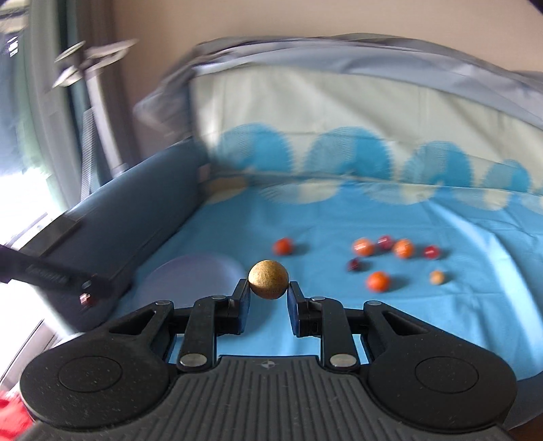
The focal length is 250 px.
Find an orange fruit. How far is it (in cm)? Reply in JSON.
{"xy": [377, 282], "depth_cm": 39.0}
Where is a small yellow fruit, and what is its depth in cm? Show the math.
Location: (268, 276)
Endpoints: (268, 260), (268, 299)
Size in pixels = 299 − 260 = 39 px
Real size ≈ 2.1 cm
Depth = focal length × real size ÷ size in pixels = 250 × 2.1 ÷ 39 = 13.5 cm
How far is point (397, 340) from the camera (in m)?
0.062
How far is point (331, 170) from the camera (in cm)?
72.2
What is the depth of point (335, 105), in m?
0.650
